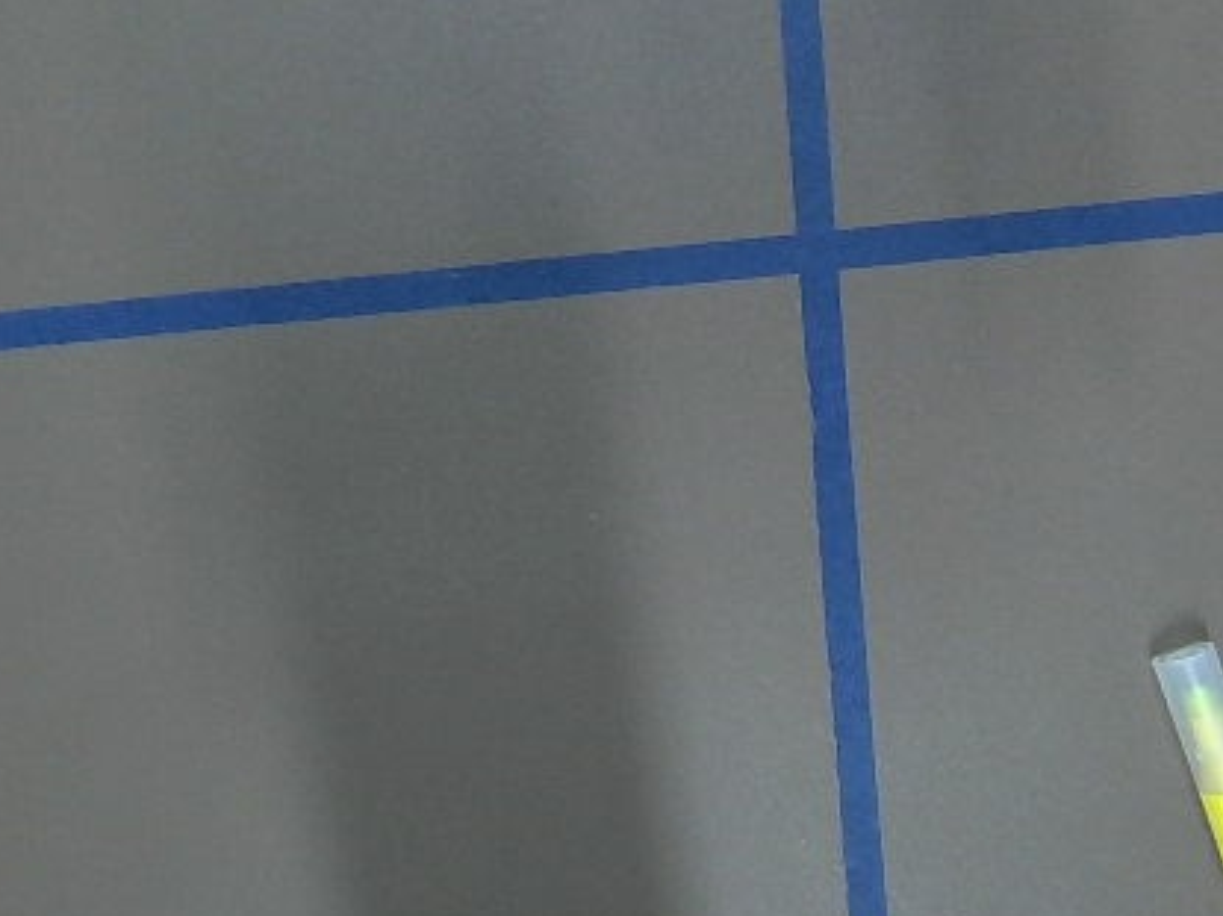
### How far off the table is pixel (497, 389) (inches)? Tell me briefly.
Pixel (497, 389) is 0.0 in above the table.

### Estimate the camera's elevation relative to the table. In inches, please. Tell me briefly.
The camera is 13.8 in above the table.

